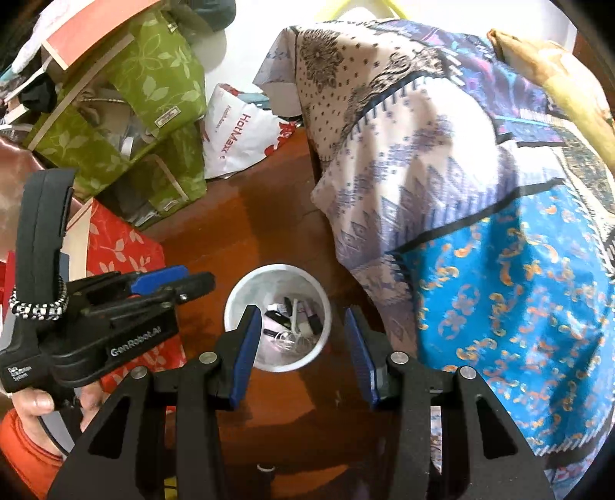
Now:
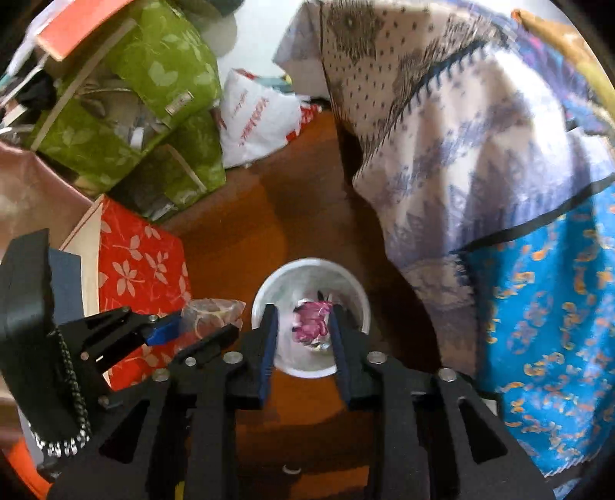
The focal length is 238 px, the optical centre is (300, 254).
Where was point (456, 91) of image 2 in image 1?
[389, 119]
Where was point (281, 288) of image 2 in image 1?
[252, 291]
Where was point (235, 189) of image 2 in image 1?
[215, 199]
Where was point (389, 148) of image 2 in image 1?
[336, 168]
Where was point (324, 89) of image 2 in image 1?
[298, 110]
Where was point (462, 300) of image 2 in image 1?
[400, 294]
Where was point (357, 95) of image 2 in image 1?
[320, 119]
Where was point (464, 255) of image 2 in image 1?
[398, 255]
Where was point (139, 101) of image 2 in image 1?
[131, 112]
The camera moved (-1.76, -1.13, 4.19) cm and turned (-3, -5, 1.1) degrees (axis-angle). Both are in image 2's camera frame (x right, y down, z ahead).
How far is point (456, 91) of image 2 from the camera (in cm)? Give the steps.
Match in image 1: (389, 119)
Lens distortion: too large to triangulate
Depth ≈ 9.3 cm
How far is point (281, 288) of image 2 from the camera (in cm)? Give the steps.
Match in image 1: (252, 291)
Lens distortion: small
Without the rotation = (252, 291) rotated by (3, 5, -1.1) degrees = (274, 279)
Shift in y = 279 - 288 = -9 px, too small to triangulate
Depth ≈ 41.5 cm
